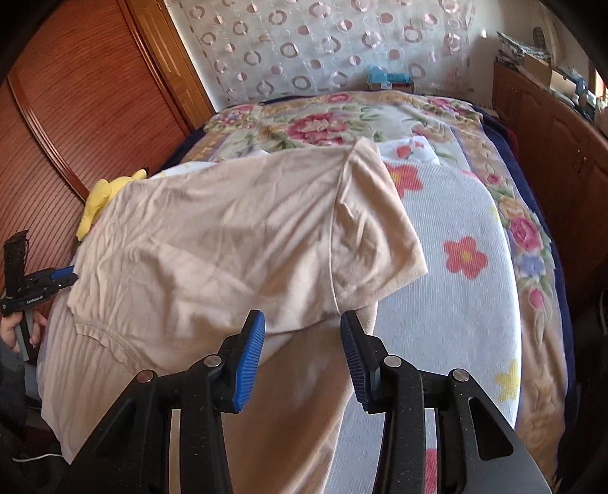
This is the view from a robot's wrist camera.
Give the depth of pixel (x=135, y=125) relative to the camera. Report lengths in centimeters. It's about 73.3 cm away.
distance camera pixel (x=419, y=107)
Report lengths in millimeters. About 1025 mm.
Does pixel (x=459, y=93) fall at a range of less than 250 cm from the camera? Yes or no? yes
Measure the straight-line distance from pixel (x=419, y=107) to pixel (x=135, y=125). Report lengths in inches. Roughly 58.1 in in a straight line.
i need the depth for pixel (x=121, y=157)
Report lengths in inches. Pixel (x=121, y=157) sits about 28.3 in away.
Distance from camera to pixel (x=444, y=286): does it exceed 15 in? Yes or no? no
